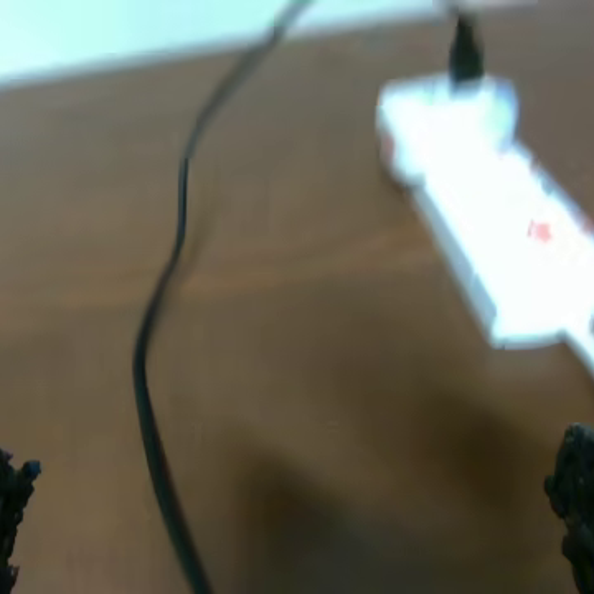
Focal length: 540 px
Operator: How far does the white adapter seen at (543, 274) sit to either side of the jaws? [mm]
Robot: 121 millimetres to the right
